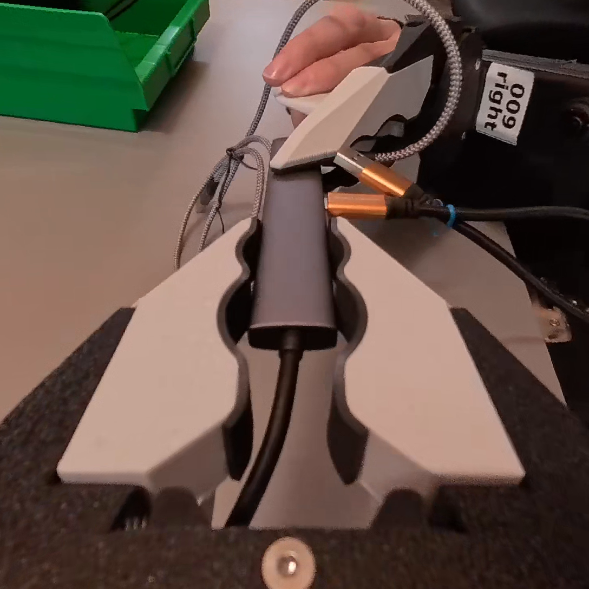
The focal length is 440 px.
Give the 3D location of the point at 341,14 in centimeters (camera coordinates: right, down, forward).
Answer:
(2.3, -13.7, 20.5)

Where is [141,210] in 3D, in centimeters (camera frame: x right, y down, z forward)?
(-11.5, -6.4, 32.4)

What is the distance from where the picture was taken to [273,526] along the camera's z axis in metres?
0.209

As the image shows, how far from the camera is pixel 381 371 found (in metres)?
0.081

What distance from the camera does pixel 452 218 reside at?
16.2cm

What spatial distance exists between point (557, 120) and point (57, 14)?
32.6cm

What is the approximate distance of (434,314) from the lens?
0.311 feet

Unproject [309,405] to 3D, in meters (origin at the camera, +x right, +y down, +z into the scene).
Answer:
(0.008, 0.060, 0.244)

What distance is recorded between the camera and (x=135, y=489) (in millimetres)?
64

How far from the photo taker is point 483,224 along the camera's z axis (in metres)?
0.345

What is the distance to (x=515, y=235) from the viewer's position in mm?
370

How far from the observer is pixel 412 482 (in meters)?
0.066

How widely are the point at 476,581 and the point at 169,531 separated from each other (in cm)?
3.6

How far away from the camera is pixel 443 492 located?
2.54 inches
